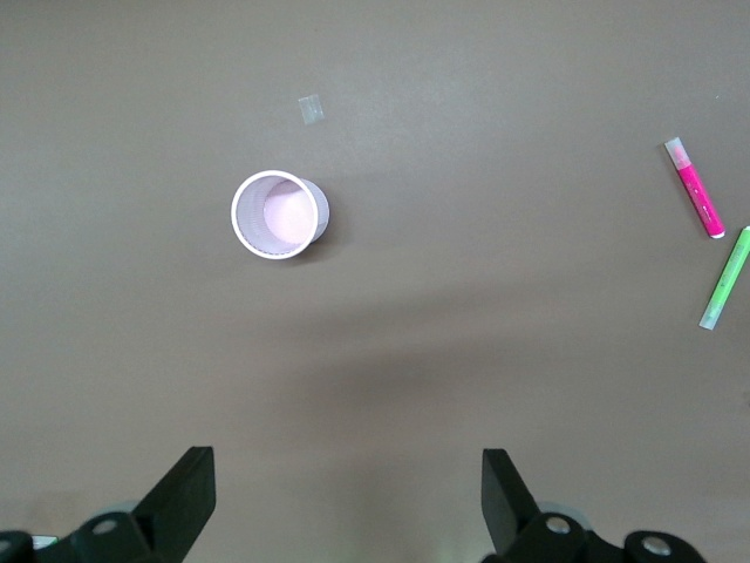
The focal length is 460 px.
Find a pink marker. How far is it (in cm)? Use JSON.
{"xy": [688, 175], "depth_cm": 52.6}
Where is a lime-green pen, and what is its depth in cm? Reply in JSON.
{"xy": [728, 282], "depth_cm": 54.0}
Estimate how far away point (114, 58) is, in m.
0.53
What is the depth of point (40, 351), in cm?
61.0
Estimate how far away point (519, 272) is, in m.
0.56
